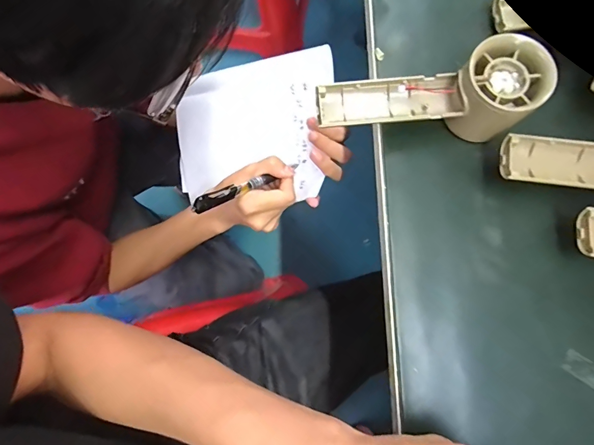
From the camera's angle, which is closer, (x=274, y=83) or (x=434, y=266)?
(x=434, y=266)

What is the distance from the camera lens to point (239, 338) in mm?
455

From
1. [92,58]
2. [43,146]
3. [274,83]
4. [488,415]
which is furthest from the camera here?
[274,83]

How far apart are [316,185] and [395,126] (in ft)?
0.43

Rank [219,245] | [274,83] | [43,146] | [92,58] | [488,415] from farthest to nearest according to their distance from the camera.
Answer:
[219,245] > [274,83] > [43,146] > [488,415] > [92,58]

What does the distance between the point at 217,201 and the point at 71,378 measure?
191 millimetres

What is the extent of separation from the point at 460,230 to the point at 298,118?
0.23 meters

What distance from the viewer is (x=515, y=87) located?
25.3cm

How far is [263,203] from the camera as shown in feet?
1.26

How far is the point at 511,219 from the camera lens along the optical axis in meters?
0.27

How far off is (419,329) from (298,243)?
65.1cm

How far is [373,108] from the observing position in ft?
0.90

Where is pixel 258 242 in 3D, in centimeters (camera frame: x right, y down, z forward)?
(-10.1, 5.1, 94.4)

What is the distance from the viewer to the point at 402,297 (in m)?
0.28

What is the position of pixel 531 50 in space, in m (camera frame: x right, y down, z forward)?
(0.153, -0.113, 0.238)

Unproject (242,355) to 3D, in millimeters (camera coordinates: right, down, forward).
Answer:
(-66, 161, 439)

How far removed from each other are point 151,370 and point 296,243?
0.69m

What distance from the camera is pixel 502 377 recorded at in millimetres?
263

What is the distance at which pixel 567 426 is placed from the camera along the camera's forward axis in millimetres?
260

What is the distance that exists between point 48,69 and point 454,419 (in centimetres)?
31.8

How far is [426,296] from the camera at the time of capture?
276 mm

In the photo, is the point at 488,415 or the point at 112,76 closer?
the point at 112,76

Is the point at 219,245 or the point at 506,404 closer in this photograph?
the point at 506,404
